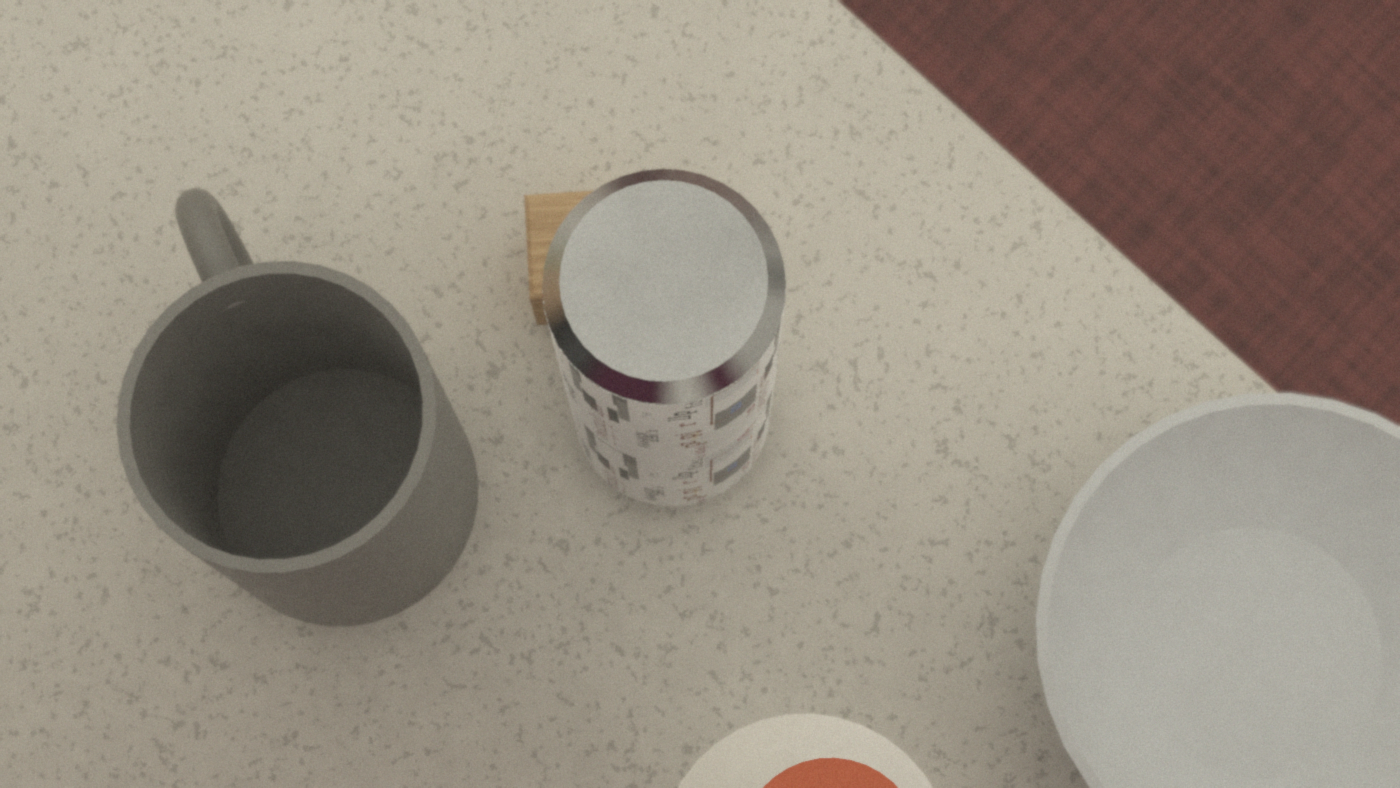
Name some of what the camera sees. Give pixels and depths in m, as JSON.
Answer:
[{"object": "mug", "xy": [295, 434], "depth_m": 0.608}]

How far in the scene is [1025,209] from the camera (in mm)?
626

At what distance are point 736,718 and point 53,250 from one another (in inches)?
9.04

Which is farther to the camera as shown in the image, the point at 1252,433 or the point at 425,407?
the point at 1252,433

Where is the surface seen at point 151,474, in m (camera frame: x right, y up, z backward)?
(-0.128, -0.019, -0.524)

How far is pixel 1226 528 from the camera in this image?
23.67 inches

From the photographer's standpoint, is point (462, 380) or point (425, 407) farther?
point (462, 380)

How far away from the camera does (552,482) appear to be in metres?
0.609

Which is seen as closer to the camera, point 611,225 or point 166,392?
point 611,225

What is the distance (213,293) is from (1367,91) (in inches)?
39.01

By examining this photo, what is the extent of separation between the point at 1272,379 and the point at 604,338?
905 mm

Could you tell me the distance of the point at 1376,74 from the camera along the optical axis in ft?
4.443

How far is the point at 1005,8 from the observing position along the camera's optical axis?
136.4 centimetres

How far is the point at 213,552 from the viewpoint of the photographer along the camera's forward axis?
0.505 metres

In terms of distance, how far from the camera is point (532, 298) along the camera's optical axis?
591 mm

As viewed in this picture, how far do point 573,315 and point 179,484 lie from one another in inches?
5.25

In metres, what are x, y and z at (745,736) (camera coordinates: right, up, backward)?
(0.009, -0.069, -0.450)

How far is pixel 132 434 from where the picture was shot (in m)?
0.513
